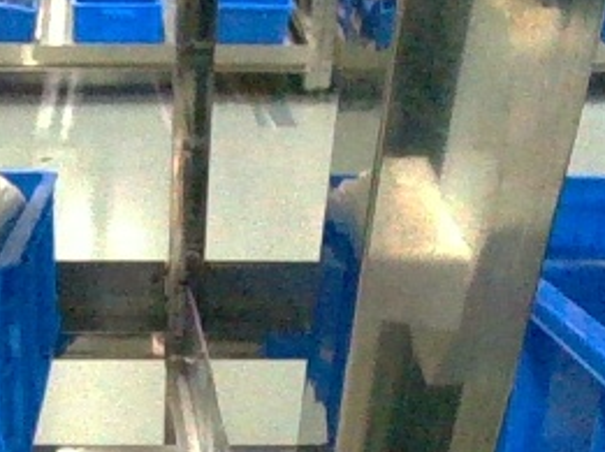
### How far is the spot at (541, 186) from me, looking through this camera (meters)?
0.198 meters

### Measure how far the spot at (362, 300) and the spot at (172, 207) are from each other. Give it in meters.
0.821 meters

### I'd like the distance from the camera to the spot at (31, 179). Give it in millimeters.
964 millimeters

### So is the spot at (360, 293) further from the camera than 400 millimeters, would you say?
no

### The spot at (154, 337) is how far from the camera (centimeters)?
102.0 centimeters

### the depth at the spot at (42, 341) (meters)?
0.842 meters

